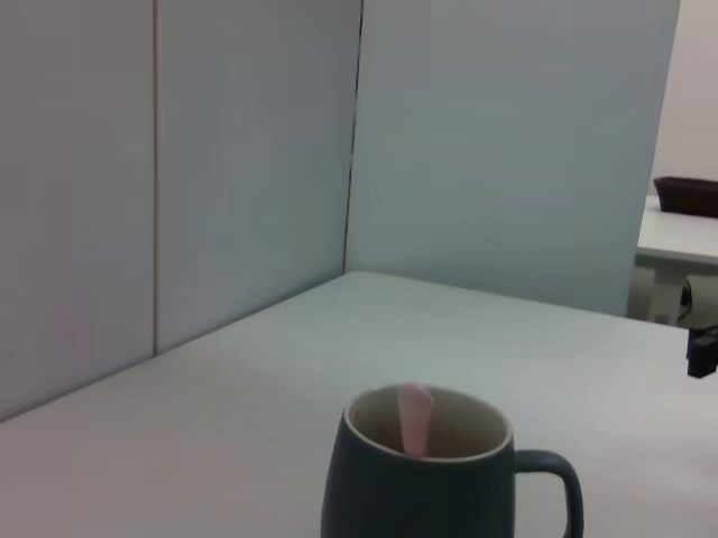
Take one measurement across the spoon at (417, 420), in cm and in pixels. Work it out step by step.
Real size ≈ 1.6 cm
Edges: (399, 420), (430, 420)
Apparent size = 430 - 399 = 31 px
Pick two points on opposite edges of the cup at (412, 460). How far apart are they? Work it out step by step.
Real size ≈ 11.1 cm
Edges: (331, 460), (565, 460)
Apparent size = 565 - 331 = 234 px
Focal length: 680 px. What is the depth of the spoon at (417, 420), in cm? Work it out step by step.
Distance from the camera = focal length * real size / apparent size = 680 * 1.6 / 31 = 35.1 cm
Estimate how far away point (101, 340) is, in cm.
54.7
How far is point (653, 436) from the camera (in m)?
0.514
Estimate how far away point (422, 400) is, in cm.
35.6
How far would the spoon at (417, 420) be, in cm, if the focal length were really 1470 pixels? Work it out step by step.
Distance from the camera = focal length * real size / apparent size = 1470 * 1.6 / 31 = 75.9 cm
